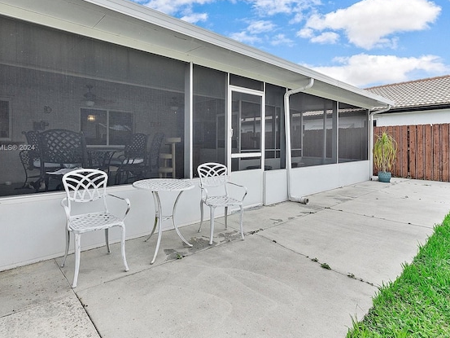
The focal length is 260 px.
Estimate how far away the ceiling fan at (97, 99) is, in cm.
292.4
